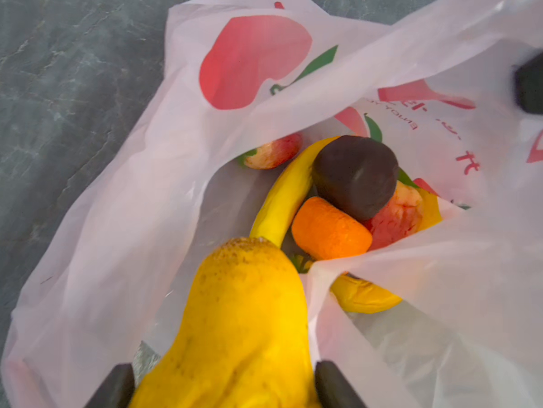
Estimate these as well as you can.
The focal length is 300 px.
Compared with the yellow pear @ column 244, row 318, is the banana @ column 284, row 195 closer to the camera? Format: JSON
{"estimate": false}
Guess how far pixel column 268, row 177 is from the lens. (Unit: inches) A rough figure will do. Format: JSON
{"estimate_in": 11}
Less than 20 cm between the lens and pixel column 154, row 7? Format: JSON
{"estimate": false}
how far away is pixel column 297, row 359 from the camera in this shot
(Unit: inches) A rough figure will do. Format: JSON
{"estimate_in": 3}
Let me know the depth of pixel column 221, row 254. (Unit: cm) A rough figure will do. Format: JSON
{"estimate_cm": 9}
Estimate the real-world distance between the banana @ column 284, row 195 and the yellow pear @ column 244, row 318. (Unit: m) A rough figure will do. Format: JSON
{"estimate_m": 0.17}
